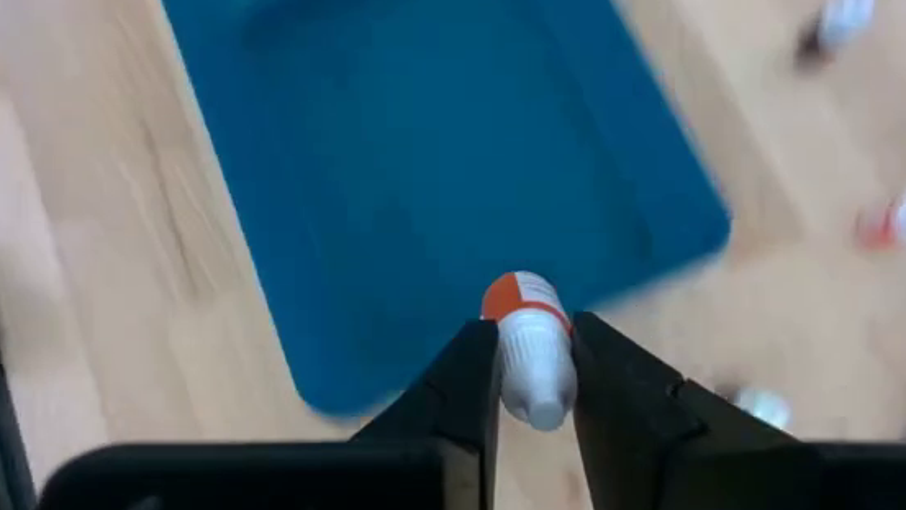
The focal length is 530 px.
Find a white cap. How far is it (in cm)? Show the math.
Location: (538, 387)
Edges: (535, 308), (540, 429)
Size in the image = sqrt((540 - 535)**2 + (429 - 308)**2) = 121 px
Real size ~ 2.2 cm
Distance from the camera = focal length * real size / size in the image = 530 * 2.2 / 121 = 9.6 cm
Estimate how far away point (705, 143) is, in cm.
28.2
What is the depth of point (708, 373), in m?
0.26
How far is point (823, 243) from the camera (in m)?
0.27
